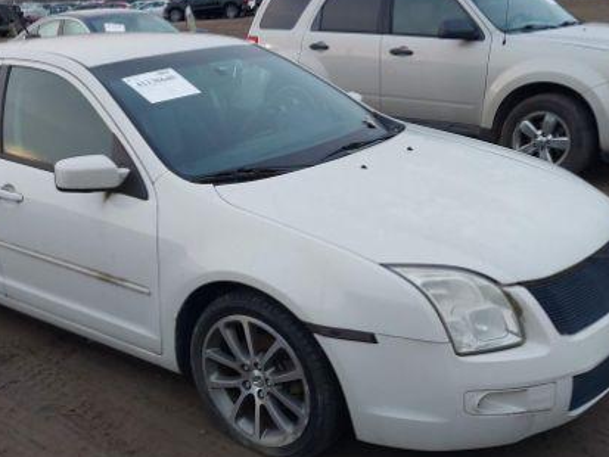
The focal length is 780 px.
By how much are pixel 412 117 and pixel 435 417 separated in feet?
17.6

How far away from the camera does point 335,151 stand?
12.3ft

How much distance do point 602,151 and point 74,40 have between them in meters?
4.61

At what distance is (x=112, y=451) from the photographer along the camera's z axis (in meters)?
3.28

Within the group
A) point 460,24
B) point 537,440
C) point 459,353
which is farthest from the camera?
point 460,24

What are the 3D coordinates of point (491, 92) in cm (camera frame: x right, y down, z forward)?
(168, -122, 721)

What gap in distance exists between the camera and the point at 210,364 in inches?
129

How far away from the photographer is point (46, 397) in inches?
147

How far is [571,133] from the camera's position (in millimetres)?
6882

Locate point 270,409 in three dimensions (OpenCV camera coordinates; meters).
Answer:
(-0.14, 0.74, 3.16)

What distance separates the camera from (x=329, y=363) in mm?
2908

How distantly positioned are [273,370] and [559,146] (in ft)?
15.4

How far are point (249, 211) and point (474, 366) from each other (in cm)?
103

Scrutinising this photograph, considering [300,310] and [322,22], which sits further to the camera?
[322,22]

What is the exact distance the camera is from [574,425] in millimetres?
3381

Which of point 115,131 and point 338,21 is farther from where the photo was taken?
point 338,21

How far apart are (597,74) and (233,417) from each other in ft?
15.8

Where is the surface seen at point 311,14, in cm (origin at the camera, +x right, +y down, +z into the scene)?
(7, -226, 834)

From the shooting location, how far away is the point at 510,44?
713 cm

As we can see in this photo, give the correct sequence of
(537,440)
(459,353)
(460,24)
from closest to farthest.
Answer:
(459,353), (537,440), (460,24)

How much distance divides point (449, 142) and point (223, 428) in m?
1.89

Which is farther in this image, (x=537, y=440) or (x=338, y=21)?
(x=338, y=21)

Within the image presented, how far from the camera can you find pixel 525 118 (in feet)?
23.3
